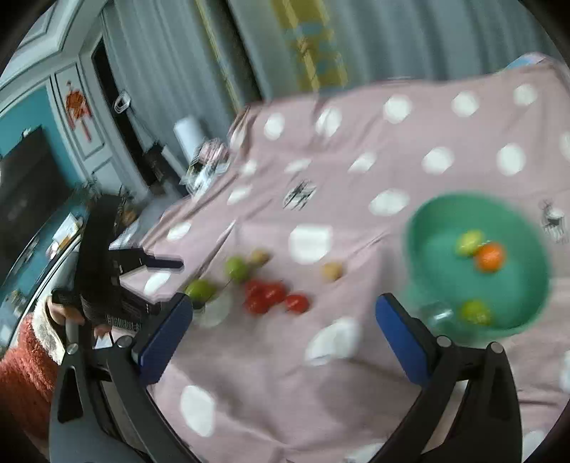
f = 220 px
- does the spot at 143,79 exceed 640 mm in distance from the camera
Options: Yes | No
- Yes
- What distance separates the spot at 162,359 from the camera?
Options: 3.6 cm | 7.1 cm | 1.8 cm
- 7.1 cm
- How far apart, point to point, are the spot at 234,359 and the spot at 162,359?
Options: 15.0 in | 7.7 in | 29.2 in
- 7.7 in
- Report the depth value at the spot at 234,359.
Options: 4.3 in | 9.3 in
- 9.3 in
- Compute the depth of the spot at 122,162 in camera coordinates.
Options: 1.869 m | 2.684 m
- 1.869 m
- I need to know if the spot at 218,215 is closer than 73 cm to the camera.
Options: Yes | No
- Yes
